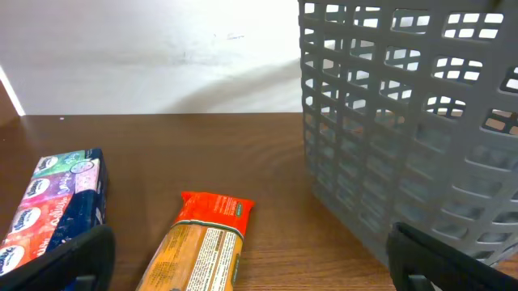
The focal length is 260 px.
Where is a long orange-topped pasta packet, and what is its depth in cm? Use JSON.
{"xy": [195, 262], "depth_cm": 24.4}
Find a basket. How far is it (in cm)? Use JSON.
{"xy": [369, 112], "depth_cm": 21.4}
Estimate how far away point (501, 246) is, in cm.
19.6
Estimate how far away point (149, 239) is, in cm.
30.6
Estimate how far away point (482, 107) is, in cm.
13.6
